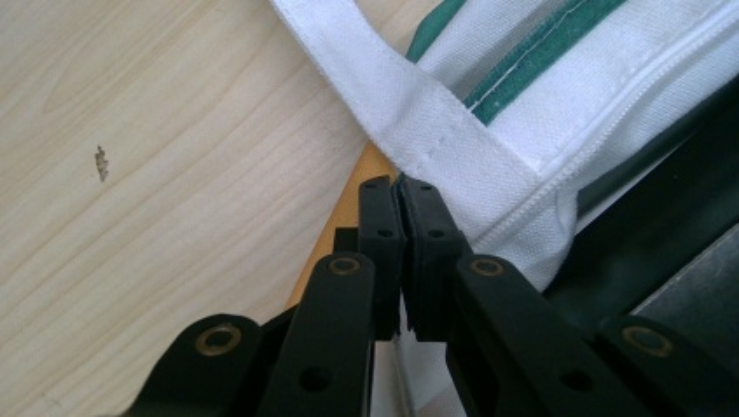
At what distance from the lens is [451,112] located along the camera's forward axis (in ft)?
0.357

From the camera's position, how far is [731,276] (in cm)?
10.9

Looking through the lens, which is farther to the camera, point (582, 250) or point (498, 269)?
point (582, 250)

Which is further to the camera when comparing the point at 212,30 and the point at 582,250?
the point at 212,30

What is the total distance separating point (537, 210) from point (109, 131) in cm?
17.7

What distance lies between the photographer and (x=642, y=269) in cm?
11.5

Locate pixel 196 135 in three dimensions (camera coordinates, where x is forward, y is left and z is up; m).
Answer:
(0.161, 0.073, 0.031)

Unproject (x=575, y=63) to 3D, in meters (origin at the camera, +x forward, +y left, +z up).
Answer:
(0.117, -0.064, 0.045)

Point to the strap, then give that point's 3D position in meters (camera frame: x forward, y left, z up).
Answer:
[411,112], at (0.113, -0.013, 0.029)

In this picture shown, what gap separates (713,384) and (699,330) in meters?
0.079

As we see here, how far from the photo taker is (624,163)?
117 millimetres

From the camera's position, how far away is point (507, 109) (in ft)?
0.395

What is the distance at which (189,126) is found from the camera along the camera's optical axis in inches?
6.36

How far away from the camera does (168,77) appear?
16.5 centimetres

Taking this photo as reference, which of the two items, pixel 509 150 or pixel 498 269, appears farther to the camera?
pixel 509 150

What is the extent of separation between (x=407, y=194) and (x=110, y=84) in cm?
15.2

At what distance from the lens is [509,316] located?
0.199 ft

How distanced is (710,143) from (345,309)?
12.6cm
